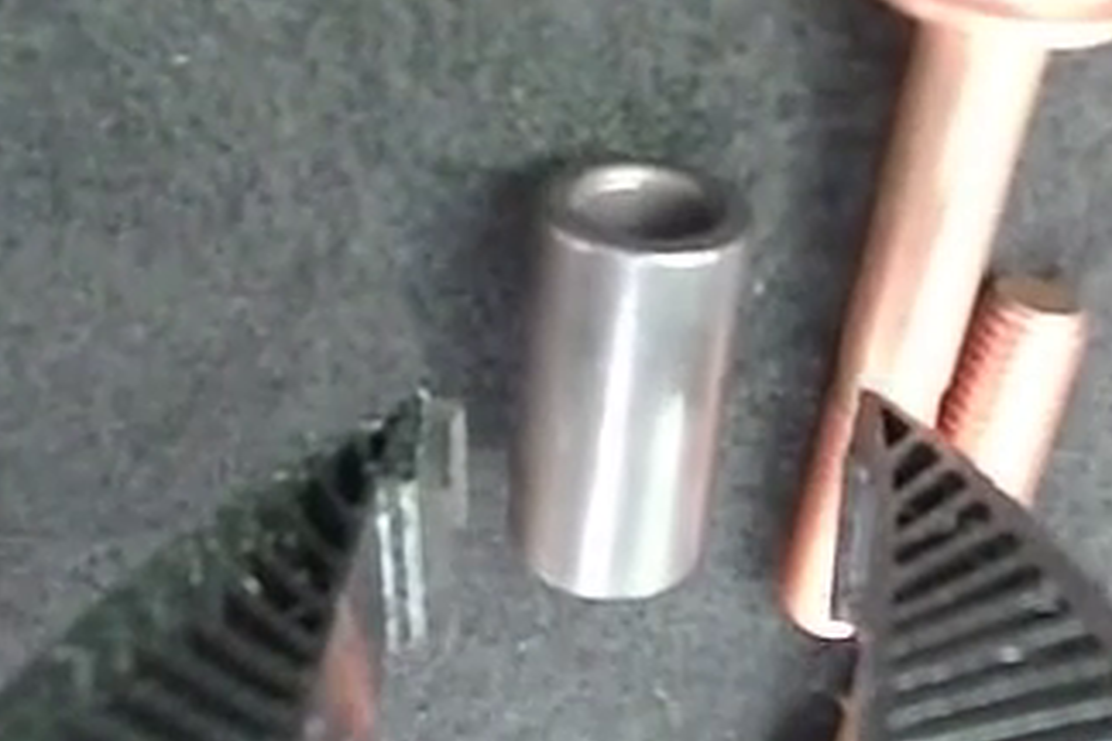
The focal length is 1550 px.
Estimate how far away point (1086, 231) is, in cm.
14.4
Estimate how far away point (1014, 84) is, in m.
0.128
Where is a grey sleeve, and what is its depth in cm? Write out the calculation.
Position in the image: (626, 375)
Opposite edges: (594, 596), (654, 161)
Apparent span = √((654 - 594)² + (596 - 161)²) = 439 px
True span ≈ 4.0 cm
Distance = focal length × true span / apparent span = 1550 × 4.0 / 439 = 14.1 cm
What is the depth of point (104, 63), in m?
0.140
